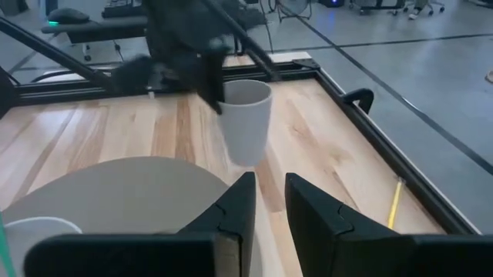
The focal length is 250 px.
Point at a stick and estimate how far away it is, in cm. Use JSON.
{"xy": [394, 203], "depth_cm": 35.7}
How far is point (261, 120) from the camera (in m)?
0.340
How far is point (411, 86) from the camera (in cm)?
234.6
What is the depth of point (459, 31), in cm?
349.8
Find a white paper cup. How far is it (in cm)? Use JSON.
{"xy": [246, 124], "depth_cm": 33.2}
